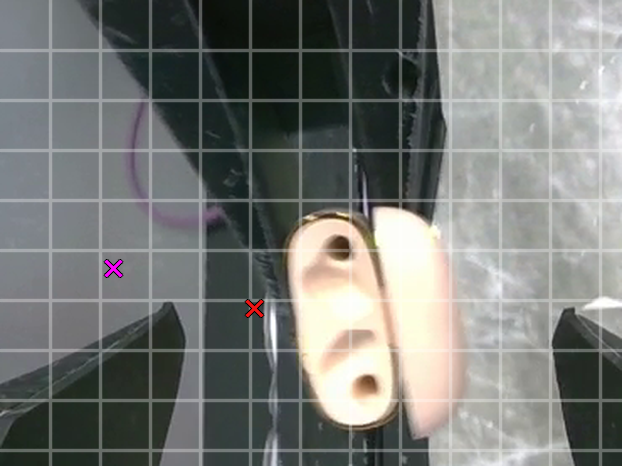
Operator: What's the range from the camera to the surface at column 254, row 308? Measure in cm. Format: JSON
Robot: {"answer_cm": 47.3}
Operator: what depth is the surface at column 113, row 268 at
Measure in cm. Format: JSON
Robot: {"answer_cm": 52.9}
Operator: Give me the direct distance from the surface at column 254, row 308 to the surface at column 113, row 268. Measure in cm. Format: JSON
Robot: {"answer_cm": 12.8}
